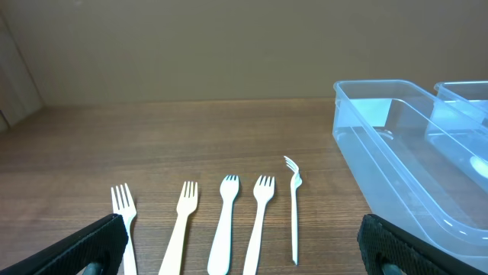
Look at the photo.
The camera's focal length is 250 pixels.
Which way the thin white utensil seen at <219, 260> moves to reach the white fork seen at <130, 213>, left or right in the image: left.
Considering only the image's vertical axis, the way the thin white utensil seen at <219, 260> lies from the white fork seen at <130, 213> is down.
